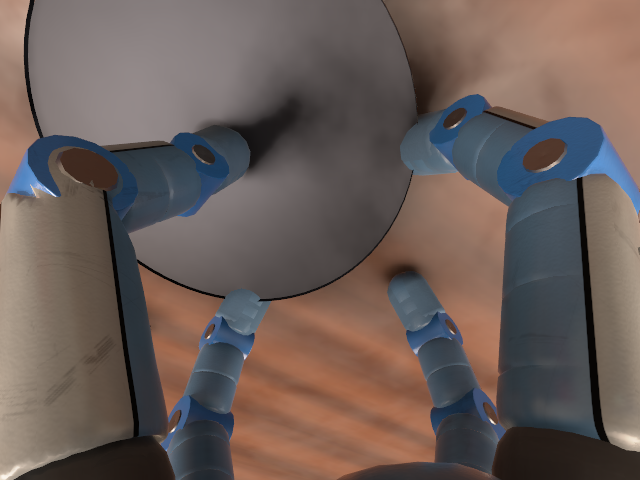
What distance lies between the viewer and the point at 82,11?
105mm

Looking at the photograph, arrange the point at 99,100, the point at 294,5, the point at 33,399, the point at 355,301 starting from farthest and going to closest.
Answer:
1. the point at 355,301
2. the point at 99,100
3. the point at 294,5
4. the point at 33,399

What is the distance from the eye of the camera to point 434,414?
0.416ft

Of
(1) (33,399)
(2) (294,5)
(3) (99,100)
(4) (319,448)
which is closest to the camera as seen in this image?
(1) (33,399)

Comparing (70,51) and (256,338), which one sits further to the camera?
(256,338)

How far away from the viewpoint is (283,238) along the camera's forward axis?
0.437 feet

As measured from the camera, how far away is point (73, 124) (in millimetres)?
123

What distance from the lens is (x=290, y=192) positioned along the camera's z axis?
0.124 m

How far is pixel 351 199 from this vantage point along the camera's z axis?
12.1 centimetres

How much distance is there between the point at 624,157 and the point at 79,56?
18.6 cm

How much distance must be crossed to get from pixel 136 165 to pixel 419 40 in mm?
88

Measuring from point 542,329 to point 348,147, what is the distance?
0.079 metres

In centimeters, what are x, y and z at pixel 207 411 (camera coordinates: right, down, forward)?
(-3.8, 5.8, 12.3)

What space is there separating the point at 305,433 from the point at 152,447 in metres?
0.240

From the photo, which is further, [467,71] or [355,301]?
[355,301]

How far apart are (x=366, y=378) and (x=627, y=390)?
18.8cm

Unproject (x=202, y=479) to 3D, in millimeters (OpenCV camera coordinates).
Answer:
(-32, 64, 98)

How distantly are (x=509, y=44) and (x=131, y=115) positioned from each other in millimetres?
120

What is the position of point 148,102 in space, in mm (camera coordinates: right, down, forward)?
(-55, -44, 116)

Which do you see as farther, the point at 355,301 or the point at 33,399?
the point at 355,301

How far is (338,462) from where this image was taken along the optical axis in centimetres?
28.6

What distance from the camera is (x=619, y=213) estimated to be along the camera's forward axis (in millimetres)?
53

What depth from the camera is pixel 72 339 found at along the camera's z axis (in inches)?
1.81
